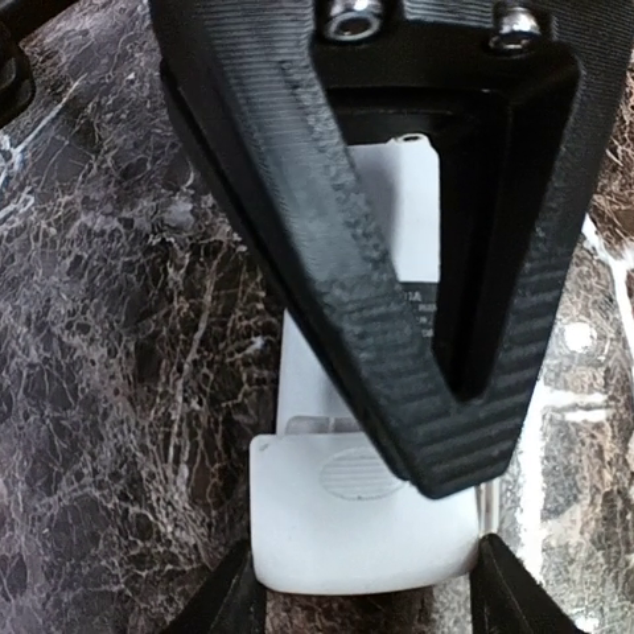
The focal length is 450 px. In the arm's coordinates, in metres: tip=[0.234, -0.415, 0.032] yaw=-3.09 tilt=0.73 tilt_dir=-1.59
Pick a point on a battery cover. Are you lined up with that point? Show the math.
Battery cover: pixel (344, 528)
Where the gripper would land if lowered vertically: (369, 558)
Offset right in the image ≈ -0.006 m
Offset up in the image ≈ 0.008 m
Image right, in the arm's axes = (cos(yaw), sin(yaw)) = (cos(-3.09), sin(-3.09)) = (-0.999, -0.052)
Image up, in the arm's axes = (-sin(yaw), cos(yaw)) = (0.052, -0.999)
Move = offset right * image right + offset up * image up = -0.006 * (-0.999, -0.052) + 0.008 * (0.052, -0.999) = (0.006, -0.008) m
Goal = tip + move = (0.234, -0.415) + (0.006, -0.008) = (0.240, -0.423) m
Length of the move = sqrt(0.006^2 + (-0.008)^2) = 0.010 m
Lined up (within 0.02 m)? 0.010 < 0.02, so yes
